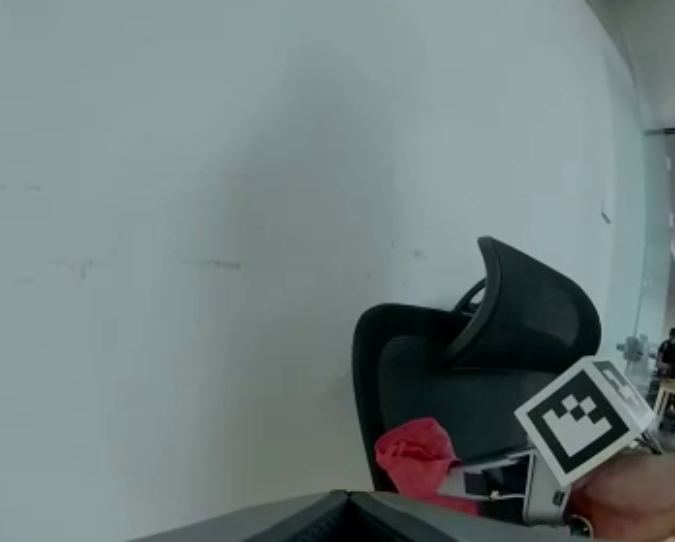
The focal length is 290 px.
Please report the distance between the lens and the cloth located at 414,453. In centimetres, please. 23.7 cm
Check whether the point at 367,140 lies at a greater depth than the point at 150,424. Yep
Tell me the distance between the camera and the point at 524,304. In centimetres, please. 34.7 cm
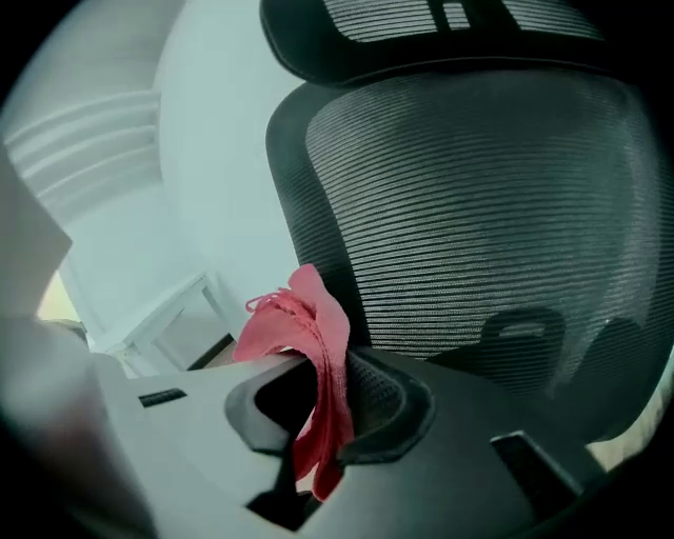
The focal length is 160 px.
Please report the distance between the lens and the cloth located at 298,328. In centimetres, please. 10.0 cm
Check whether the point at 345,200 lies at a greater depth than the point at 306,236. Nope
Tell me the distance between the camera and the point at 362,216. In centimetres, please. 13.0 cm
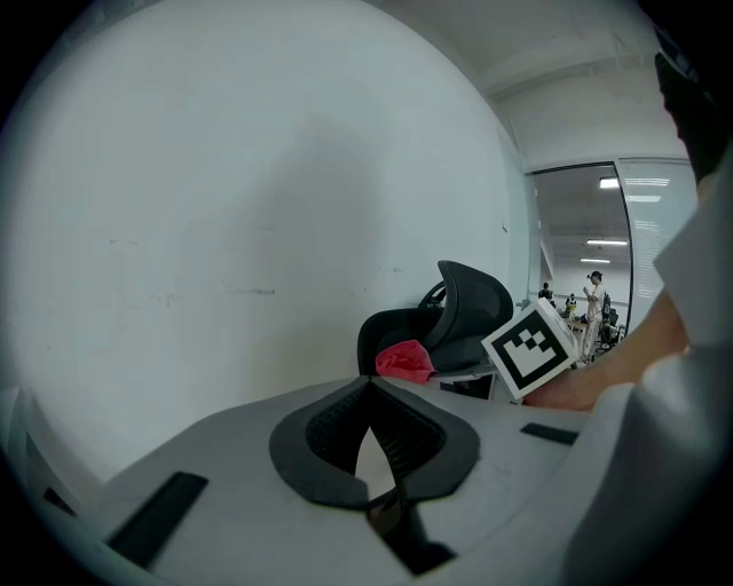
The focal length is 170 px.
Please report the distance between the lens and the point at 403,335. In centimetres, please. 31.3 cm
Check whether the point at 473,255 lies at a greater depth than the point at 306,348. Yep
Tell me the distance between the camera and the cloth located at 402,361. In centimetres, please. 22.7 cm
